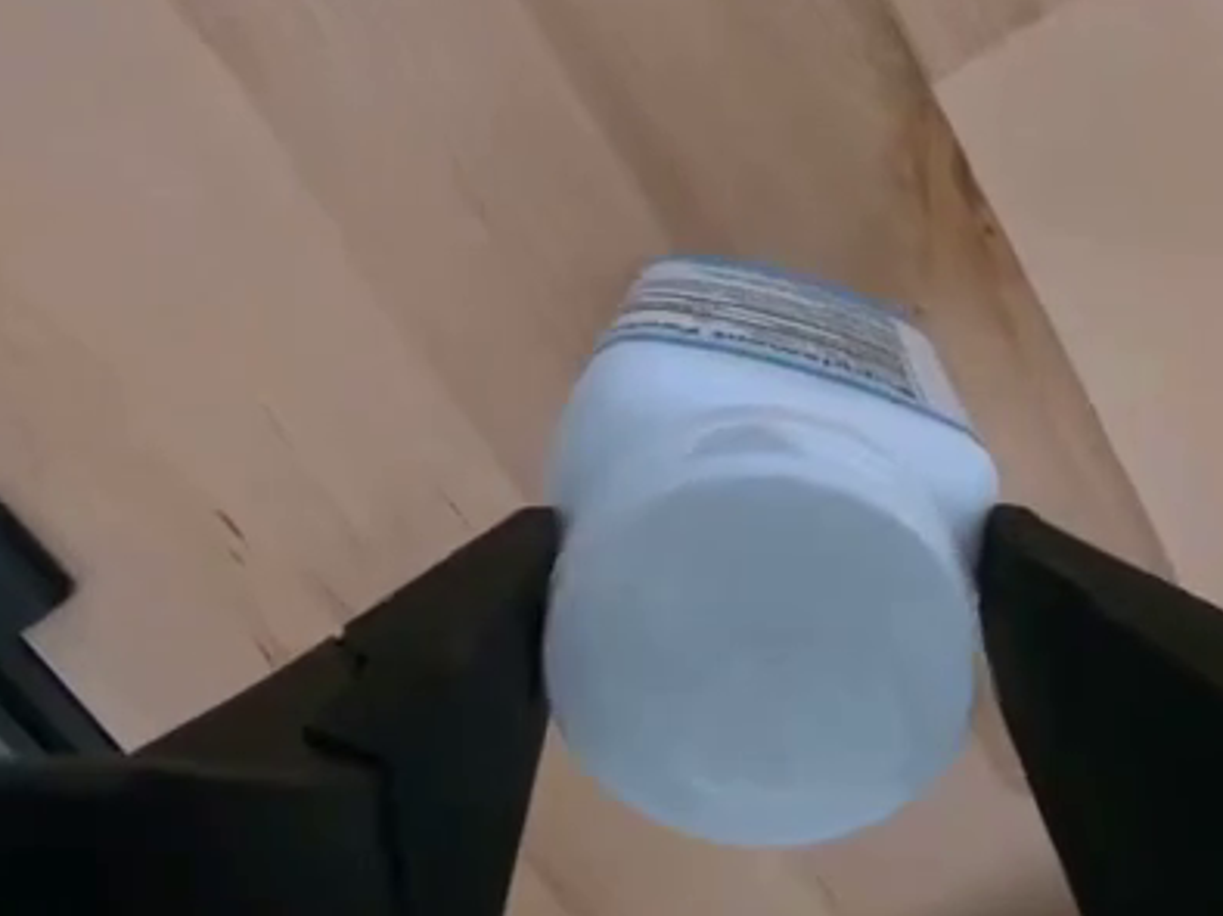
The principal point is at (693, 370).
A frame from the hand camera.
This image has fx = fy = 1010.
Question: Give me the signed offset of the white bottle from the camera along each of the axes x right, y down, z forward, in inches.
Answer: 0.3, 0.3, 3.4

